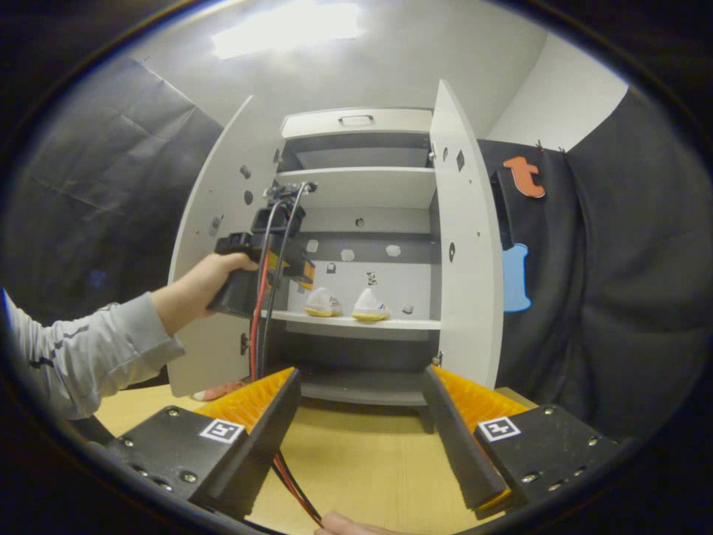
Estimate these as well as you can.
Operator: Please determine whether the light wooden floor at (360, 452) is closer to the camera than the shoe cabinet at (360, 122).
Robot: Yes
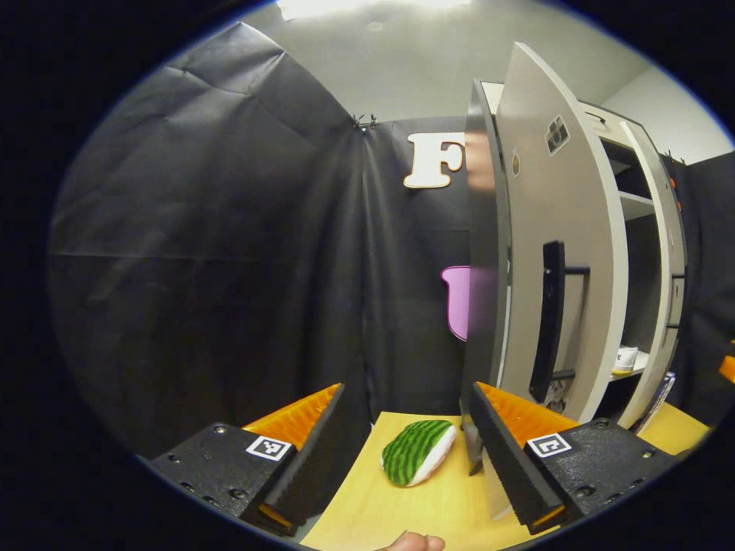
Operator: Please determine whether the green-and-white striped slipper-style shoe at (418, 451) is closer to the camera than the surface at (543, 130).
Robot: No
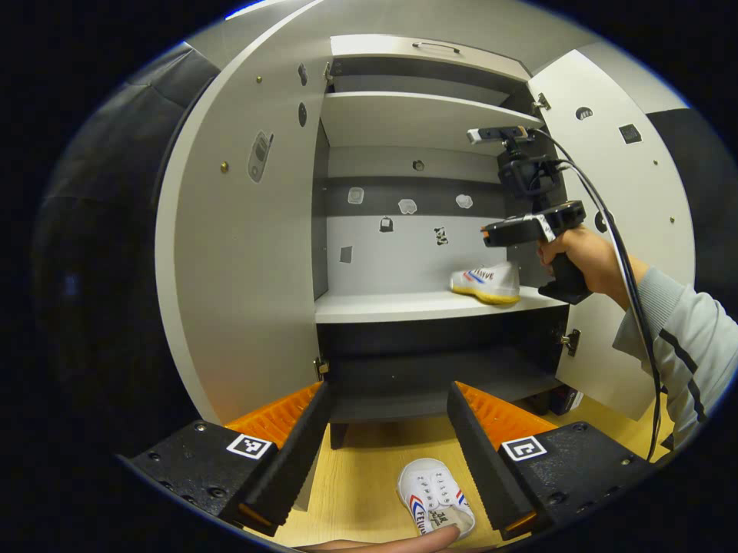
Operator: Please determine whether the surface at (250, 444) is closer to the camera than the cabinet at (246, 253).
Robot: Yes
